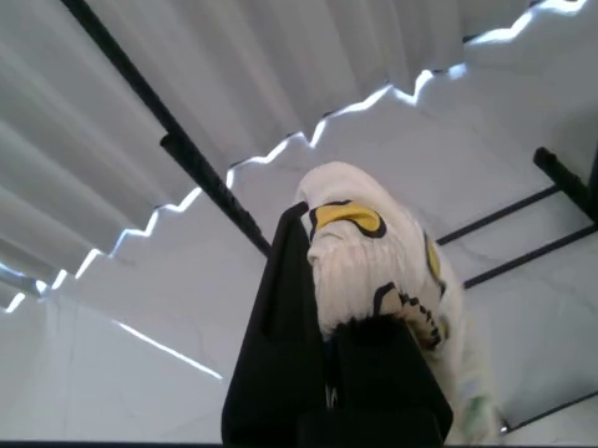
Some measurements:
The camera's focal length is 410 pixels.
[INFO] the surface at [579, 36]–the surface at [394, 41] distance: 0.60 m
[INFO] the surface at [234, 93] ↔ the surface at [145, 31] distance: 0.34 m
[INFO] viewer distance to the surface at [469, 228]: 1.13 m
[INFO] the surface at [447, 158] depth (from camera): 1.30 m
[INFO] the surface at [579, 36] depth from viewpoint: 1.37 m
